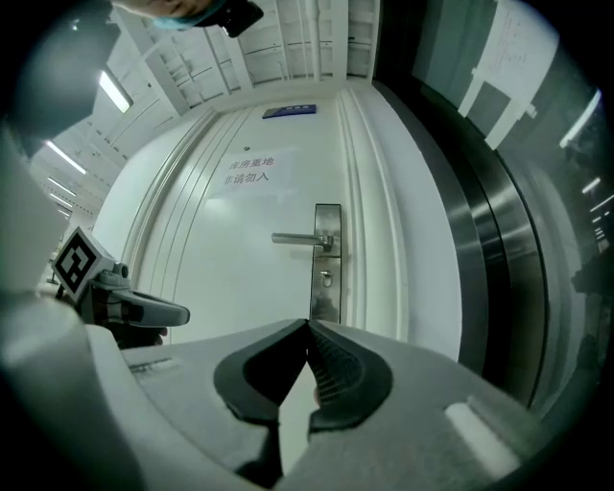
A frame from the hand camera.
Q1. If you measured straight from the surface at [429, 248] to the surface at [240, 147] with a ruler, what would you get? Use a full sentence.
A1. The surface at [429, 248] and the surface at [240, 147] are 0.765m apart.

Q2. How far off is the surface at [402, 327] from whoever took this picture? Use a full sentence.
A2. The depth of the surface at [402, 327] is 0.230m.

Q3. How far does the surface at [266, 116] sit from the plate at pixel [327, 259]? Use a full sentence.
A3. The vector from the plate at pixel [327, 259] to the surface at [266, 116] has a length of 0.788m.

Q4. How far off is the plate at pixel [327, 259] from whoever took this picture? Use a full sentence.
A4. From the look of it, the plate at pixel [327, 259] is 0.334m from the camera.

Q5. Which is nearest the camera out of the surface at [432, 321] and the surface at [430, 235]? Use a full sentence.
A5. Between the surface at [432, 321] and the surface at [430, 235], the one closer to the camera is the surface at [432, 321].

Q6. How far away from the viewer does the surface at [266, 116] sit? Use a full sentence.
A6. The depth of the surface at [266, 116] is 0.588m.

